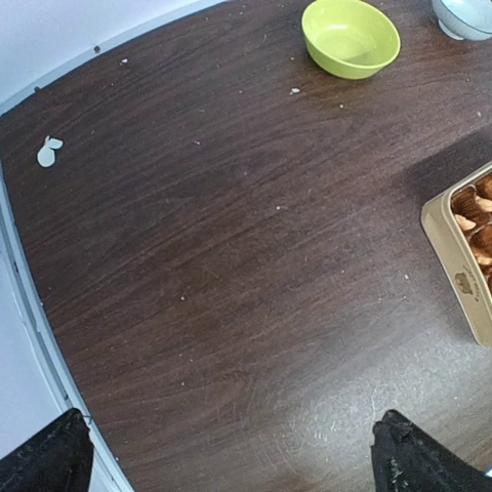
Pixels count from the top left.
### how far forward must the claw go to be level with the glossy green bowl at (353, 40)
[metres] Number only.
0.37

### how much up/down does the arm need to go, in the end effector's frame, to face the small pale scrap at (51, 144) straight on
[metres] Number only. Use signs: + is up.
0.06

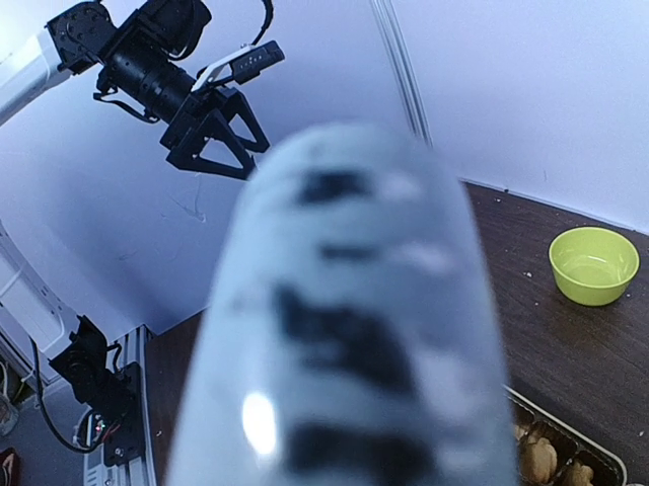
### how far forward must the claw go to be level with the glossy green bowl at (595, 262)
[metres] Number only.
0.24

